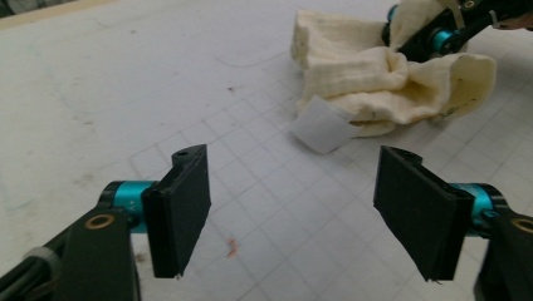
**the small white tag at pixel (322,128), width**
Around 0.037 metres across.

**How far into the scene is the small white tag at pixel (322,128), counting from the camera?**
Its depth is about 0.192 metres.

**Compute the norm of the vector from the small white tag at pixel (322,128) to the cloth at pixel (392,90).**
Estimated: 0.057 metres.

